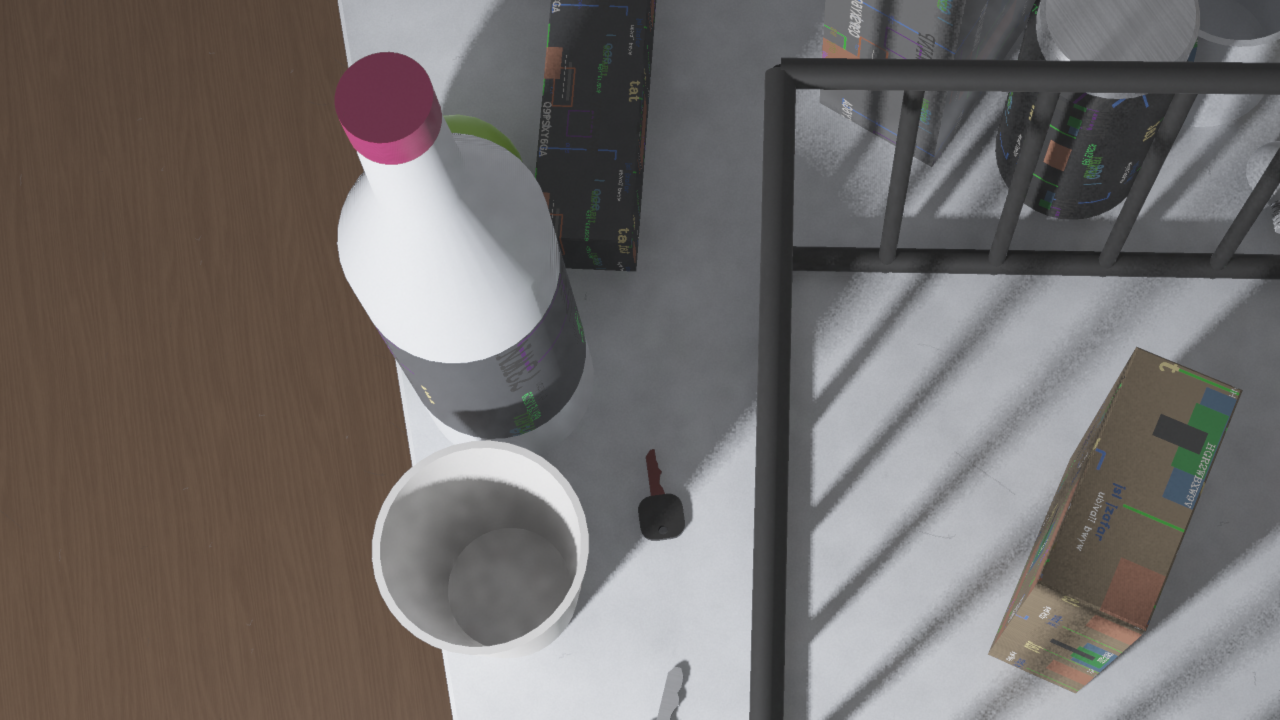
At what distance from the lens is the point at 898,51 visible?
2.691ft

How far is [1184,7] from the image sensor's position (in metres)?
0.765

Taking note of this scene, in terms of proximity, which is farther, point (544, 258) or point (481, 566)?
point (481, 566)

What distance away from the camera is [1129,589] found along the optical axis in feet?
2.230

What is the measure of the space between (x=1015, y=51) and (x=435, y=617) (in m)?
0.370

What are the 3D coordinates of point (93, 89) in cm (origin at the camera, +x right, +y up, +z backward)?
(-45.7, 22.6, -167.2)

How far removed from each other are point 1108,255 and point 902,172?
13.1 cm

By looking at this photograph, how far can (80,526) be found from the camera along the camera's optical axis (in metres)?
1.562

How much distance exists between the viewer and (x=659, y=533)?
86.0 centimetres

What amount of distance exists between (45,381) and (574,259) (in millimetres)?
842

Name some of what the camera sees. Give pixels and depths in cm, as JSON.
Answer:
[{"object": "key", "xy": [659, 507], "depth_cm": 86.4}, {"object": "box", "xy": [1116, 522], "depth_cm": 68.7}]

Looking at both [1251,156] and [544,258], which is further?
[1251,156]

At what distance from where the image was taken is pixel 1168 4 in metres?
0.766

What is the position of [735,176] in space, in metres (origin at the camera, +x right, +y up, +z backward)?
(0.043, 0.083, -0.909)

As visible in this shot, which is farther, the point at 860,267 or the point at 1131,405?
the point at 860,267

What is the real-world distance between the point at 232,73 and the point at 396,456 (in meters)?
0.364

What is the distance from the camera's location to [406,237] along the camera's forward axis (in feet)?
2.177

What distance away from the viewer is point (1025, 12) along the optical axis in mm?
897
